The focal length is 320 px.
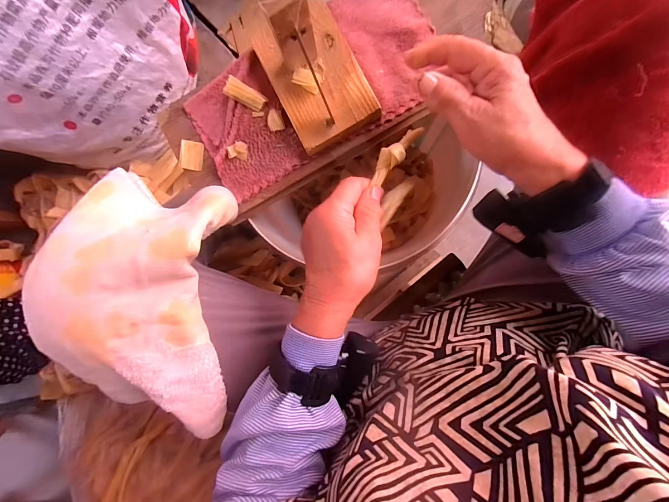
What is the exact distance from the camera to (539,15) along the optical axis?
0.362 metres

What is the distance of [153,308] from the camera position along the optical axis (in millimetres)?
279

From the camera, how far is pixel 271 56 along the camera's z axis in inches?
13.53

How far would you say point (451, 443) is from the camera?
0.215m

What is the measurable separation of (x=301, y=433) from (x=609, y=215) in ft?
0.942

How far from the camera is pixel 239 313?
1.061 feet

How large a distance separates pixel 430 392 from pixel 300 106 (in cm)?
30.2

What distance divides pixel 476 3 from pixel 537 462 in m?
0.410

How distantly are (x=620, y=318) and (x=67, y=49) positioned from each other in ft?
2.265

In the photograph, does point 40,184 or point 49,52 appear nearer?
point 49,52

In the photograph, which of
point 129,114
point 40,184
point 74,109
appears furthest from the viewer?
point 40,184

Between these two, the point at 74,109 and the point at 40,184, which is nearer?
the point at 74,109

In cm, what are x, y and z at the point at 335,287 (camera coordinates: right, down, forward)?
(0.1, 2.9, 25.5)

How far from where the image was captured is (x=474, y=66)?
0.789 ft

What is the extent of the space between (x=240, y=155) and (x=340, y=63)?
147 mm

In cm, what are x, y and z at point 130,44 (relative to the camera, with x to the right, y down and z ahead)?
(-30.3, -30.6, 47.3)

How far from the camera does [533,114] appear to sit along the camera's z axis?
234mm

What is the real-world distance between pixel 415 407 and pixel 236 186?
0.947ft

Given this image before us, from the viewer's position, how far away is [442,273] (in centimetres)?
46.6

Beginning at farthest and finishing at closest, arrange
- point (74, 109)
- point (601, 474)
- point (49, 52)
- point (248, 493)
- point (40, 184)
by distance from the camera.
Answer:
1. point (40, 184)
2. point (74, 109)
3. point (49, 52)
4. point (248, 493)
5. point (601, 474)

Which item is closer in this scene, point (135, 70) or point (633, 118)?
point (633, 118)

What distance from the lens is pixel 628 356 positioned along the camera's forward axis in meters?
0.211

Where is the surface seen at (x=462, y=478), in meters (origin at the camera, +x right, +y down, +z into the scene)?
(0.077, 0.137, 0.192)
